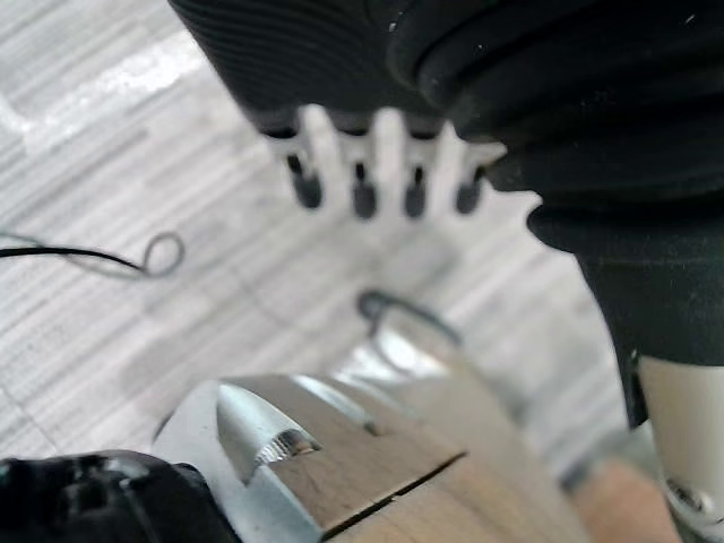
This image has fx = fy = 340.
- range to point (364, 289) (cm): 53
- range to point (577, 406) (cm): 58
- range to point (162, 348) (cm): 50
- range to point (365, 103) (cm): 8
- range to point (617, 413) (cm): 59
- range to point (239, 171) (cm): 50
